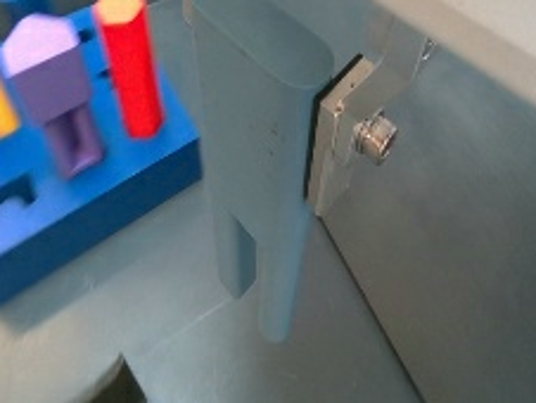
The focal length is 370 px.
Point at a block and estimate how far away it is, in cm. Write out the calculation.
Pixel: (119, 15)
Endpoints: (112, 67), (151, 58)
Size in pixels = √((151 - 112)² + (67 - 58)²) = 40 px
True size ≈ 3.4 cm
Distance = focal length · true size / size in pixels = 370 · 3.4 / 40 = 31.4 cm
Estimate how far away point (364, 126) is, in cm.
10.9
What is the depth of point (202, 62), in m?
0.135
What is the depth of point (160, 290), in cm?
35.7
